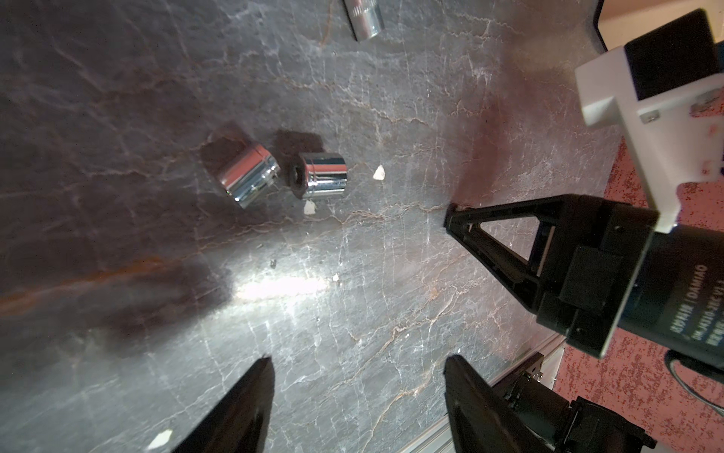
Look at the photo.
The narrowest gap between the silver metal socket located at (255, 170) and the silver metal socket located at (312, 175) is 0.4 in.
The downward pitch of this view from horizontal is 50 deg.
